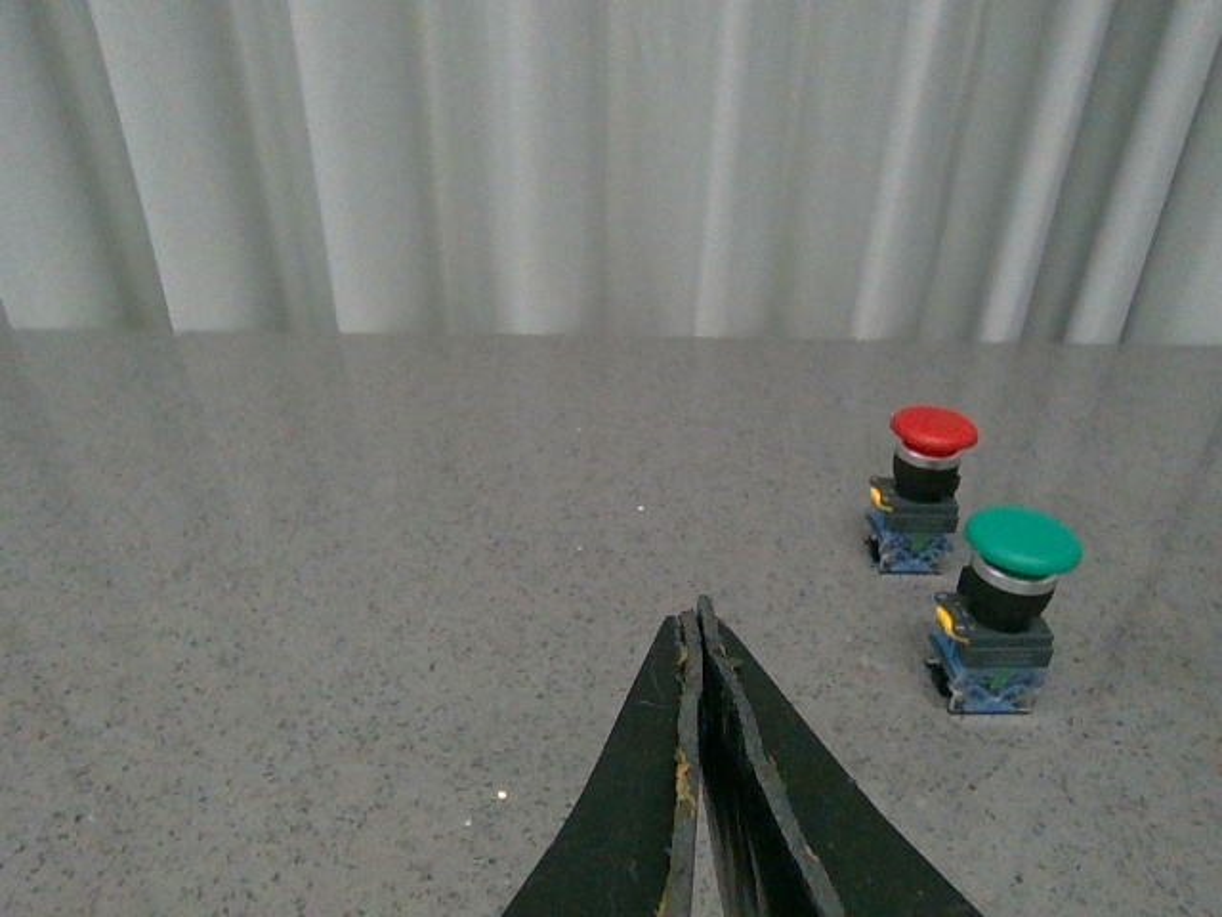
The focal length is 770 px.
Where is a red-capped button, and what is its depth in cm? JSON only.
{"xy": [930, 430], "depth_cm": 34.1}
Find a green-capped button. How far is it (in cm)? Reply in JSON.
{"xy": [1016, 539], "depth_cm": 26.5}
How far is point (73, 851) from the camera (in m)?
0.243
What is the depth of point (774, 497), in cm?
43.5
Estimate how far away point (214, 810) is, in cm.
25.5
